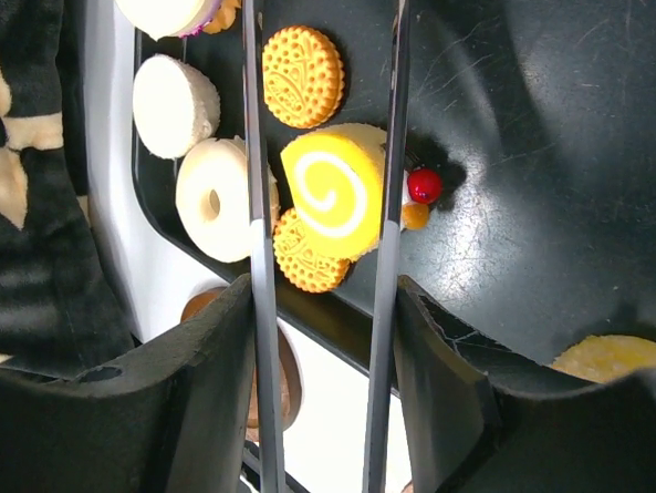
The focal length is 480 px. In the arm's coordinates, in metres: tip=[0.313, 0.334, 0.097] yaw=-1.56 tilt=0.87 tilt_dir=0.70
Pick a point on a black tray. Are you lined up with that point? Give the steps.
Black tray: pixel (606, 71)
Going straight down, the gripper lands at: (441, 227)
Error right in the picture ~ 0.059 m
Error up in the picture ~ 0.065 m
Picture right, in the arm's axes = (cos(yaw), sin(yaw)) = (cos(-1.56), sin(-1.56)) = (0.011, -1.000)
Picture up, in the arm's axes = (-sin(yaw), cos(yaw)) = (1.000, 0.011)
Move = error right * picture right + error up * picture up = 0.059 * (0.011, -1.000) + 0.065 * (1.000, 0.011) = (0.066, -0.058) m
New position = tip + move = (0.313, 0.334) + (0.066, -0.058) = (0.379, 0.276) m
Distance to move = sqrt(0.066**2 + (-0.058)**2) = 0.088 m
Lined up (within 0.02 m)? 0.088 >= 0.02, so no
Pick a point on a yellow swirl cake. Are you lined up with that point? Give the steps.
Yellow swirl cake: pixel (333, 160)
Going straight down, the gripper lands at: (441, 227)
Error right in the picture ~ -0.035 m
Error up in the picture ~ 0.031 m
Picture right, in the arm's axes = (cos(yaw), sin(yaw)) = (cos(-1.56), sin(-1.56)) = (0.011, -1.000)
Picture up, in the arm's axes = (-sin(yaw), cos(yaw)) = (1.000, 0.011)
Move = error right * picture right + error up * picture up = -0.035 * (0.011, -1.000) + 0.031 * (1.000, 0.011) = (0.031, 0.035) m
New position = tip + move = (0.313, 0.334) + (0.031, 0.035) = (0.344, 0.369) m
Distance to move = sqrt(0.031**2 + 0.035**2) = 0.047 m
Lined up (within 0.02 m)? 0.047 >= 0.02, so no
